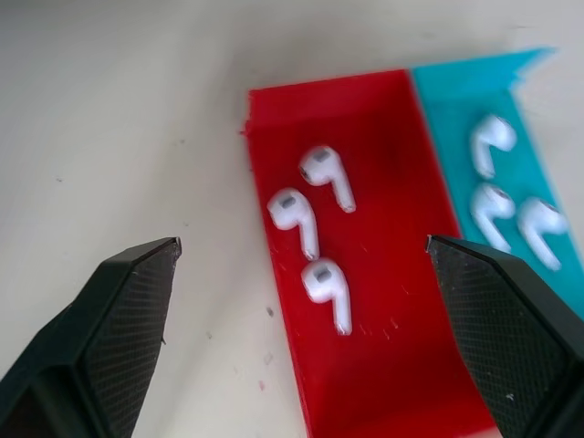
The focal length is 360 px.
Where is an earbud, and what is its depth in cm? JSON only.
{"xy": [323, 277], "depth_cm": 17.1}
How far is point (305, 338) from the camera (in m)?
0.173
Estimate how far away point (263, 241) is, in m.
0.192
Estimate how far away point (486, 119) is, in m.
0.199
